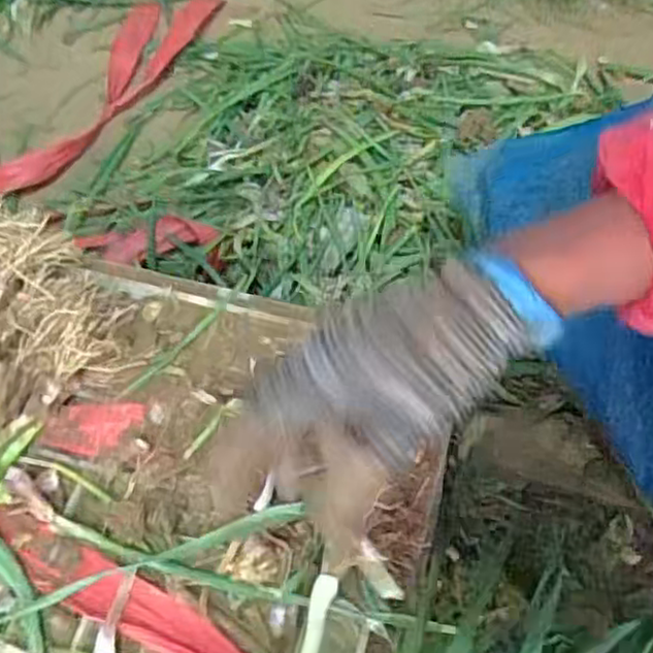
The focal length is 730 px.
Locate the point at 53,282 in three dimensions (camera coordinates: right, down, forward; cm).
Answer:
(-18.9, -3.1, 51.7)

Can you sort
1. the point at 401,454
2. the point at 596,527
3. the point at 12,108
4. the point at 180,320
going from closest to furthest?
the point at 401,454, the point at 180,320, the point at 596,527, the point at 12,108

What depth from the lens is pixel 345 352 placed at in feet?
0.974

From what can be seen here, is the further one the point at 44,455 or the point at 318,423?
the point at 44,455

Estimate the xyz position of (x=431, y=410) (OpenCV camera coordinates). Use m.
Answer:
(0.042, 0.033, 0.291)

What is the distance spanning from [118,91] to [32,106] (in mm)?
122

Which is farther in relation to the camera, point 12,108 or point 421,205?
point 12,108

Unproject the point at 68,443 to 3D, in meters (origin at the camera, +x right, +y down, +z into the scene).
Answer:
(-0.170, 0.077, 0.497)

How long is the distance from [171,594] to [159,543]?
3.3cm

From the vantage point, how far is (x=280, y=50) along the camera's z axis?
1.077m

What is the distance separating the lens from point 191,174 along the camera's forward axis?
0.937 metres

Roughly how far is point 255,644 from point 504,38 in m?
0.980

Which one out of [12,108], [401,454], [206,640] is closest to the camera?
[401,454]

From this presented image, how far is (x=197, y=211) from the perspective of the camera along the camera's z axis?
90.8cm

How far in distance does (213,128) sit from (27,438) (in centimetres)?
58.9

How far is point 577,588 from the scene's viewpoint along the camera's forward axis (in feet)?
2.375

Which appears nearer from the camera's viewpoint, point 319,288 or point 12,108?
point 319,288

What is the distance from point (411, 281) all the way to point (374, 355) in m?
0.496

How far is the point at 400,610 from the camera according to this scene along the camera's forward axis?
431 millimetres

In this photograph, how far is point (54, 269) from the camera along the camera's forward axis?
52.0 centimetres

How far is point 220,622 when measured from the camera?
0.423 meters

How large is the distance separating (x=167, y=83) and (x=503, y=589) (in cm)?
81.9

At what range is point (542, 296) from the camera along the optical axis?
11.68 inches
